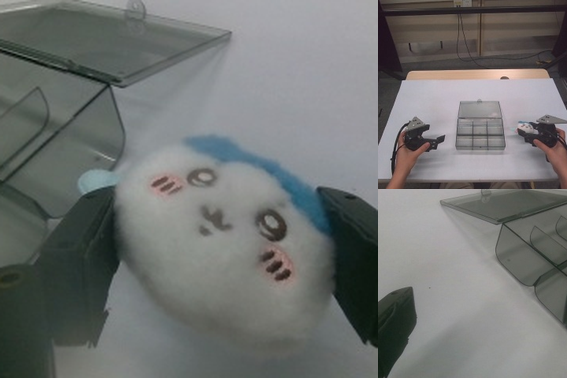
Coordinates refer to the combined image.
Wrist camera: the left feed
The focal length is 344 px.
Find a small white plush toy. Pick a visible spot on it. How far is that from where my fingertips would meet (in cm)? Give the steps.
Where the fingertips would meet: pixel (212, 208), depth ≈ 11.2 cm
Small white plush toy: pixel (222, 236), depth ≈ 7.6 cm
Forward = object depth − fingertip depth = 7.6 − 11.2 = -3.6 cm
Right of the fingertips ≈ 0.0 cm
Down from the fingertips ≈ 0.4 cm
Total distance = √(forward² + right² + down²) = √((-3.6)² + 0.0² + 0.4²) = 3.6 cm
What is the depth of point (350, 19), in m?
0.249
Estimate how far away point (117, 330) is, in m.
0.135
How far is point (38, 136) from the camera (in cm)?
20.5
